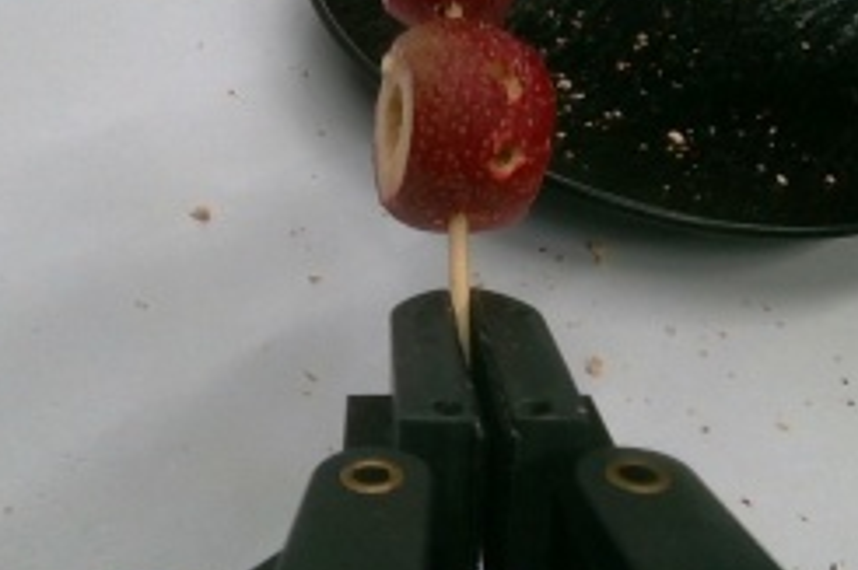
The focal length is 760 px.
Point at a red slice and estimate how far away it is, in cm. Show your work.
Pixel: (467, 103)
Opposite edges: (465, 22), (465, 218)
Size in the image = 218 - 22 = 196 px
Real size: about 2.2 cm
Depth = focal length * real size / size in the image = 760 * 2.2 / 196 = 8.5 cm
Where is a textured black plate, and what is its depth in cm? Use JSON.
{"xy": [772, 106], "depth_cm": 22.7}
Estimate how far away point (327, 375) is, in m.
0.159
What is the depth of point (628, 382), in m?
0.168
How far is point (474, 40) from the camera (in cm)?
8.6
